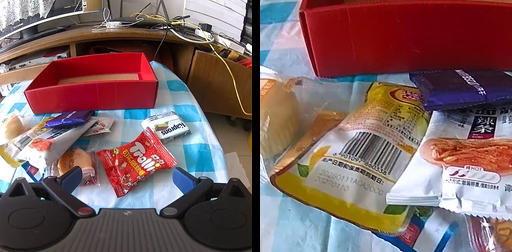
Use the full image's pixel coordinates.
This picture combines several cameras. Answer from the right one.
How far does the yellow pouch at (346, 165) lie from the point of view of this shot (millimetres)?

about 177mm

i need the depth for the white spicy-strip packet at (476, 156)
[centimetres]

about 15.4cm

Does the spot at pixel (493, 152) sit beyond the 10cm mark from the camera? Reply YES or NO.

YES

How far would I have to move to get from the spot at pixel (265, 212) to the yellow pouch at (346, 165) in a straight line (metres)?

about 0.070m

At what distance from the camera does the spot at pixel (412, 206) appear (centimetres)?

about 16.0cm

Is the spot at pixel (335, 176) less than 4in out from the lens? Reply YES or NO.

NO

